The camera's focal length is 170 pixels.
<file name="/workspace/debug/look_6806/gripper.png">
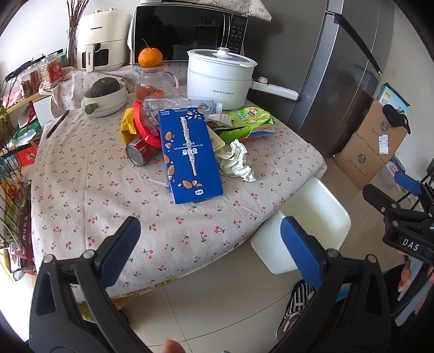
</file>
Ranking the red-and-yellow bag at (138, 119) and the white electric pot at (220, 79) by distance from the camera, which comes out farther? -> I think the white electric pot.
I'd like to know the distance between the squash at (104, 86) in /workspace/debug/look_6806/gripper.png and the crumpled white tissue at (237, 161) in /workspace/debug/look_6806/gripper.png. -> They're about 0.457 meters apart.
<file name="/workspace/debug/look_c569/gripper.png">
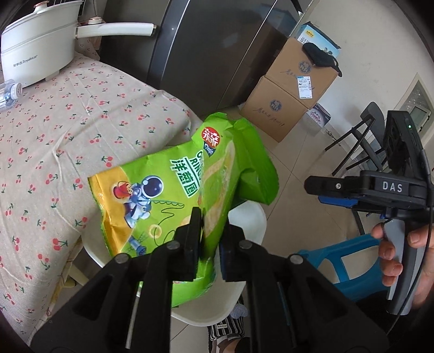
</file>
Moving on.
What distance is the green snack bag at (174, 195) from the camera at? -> Roughly 0.137 meters from the viewpoint.
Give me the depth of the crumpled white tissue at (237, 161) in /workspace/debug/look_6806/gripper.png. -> Roughly 0.326 meters from the viewpoint.
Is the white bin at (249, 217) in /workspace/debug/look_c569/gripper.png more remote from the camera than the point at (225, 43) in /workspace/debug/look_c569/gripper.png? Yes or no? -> No
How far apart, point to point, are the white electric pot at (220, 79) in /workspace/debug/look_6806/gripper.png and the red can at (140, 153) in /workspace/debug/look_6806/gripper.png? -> 0.319 meters
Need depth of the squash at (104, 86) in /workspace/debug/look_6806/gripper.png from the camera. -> Estimated at 0.394 meters.
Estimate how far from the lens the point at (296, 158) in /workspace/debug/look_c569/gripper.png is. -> The point at (296, 158) in /workspace/debug/look_c569/gripper.png sits about 0.998 meters away.
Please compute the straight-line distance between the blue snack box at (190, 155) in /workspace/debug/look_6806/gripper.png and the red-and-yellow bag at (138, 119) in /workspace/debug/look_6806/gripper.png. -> ~0.120 meters
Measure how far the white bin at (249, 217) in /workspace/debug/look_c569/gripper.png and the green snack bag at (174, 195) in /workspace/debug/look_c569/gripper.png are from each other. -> Best guess: 0.197 meters.
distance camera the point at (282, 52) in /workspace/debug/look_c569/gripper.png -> Roughly 0.655 meters from the viewpoint.
